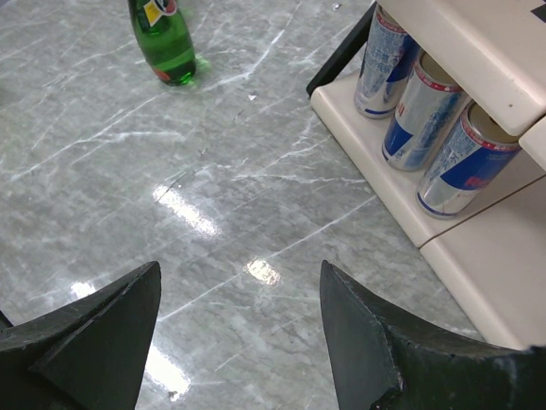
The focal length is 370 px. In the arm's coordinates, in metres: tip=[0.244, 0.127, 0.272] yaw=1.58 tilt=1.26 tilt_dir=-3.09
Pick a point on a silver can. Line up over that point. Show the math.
Silver can: pixel (389, 56)
Spot straight below the gripper: (282, 335)
Gap right in the picture ≈ 0.120 m
Gap up in the picture ≈ 0.247 m
Picture right, in the arm's axes = (cos(yaw), sin(yaw)) = (cos(1.58), sin(1.58)) = (-0.009, 1.000)
Picture up, in the arm's axes = (-sin(yaw), cos(yaw)) = (-1.000, -0.009)
Move = gap right × picture right + gap up × picture up = 0.120 × (-0.009, 1.000) + 0.247 × (-1.000, -0.009) = (-0.248, 0.118) m
Goal = tip + move = (0.244, 0.127) + (-0.248, 0.118) = (-0.004, 0.245) m
Length of the move = √((-0.248)² + 0.118²) = 0.275 m
Lined up before the move (within 0.02 m)? 0.275 ≥ 0.02, so no
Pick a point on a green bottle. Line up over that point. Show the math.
Green bottle: pixel (157, 19)
Spot straight below the gripper: (282, 335)
Gap right in the picture ≈ -0.130 m
Gap up in the picture ≈ 0.349 m
Picture right, in the arm's axes = (cos(yaw), sin(yaw)) = (cos(1.58), sin(1.58)) = (-0.009, 1.000)
Picture up, in the arm's axes = (-sin(yaw), cos(yaw)) = (-1.000, -0.009)
Move = gap right × picture right + gap up × picture up = -0.130 × (-0.009, 1.000) + 0.349 × (-1.000, -0.009) = (-0.348, -0.133) m
Goal = tip + move = (0.244, 0.127) + (-0.348, -0.133) = (-0.104, -0.006) m
Length of the move = √((-0.348)² + (-0.133)²) = 0.373 m
Lined up before the move (within 0.02 m)? 0.373 ≥ 0.02, so no
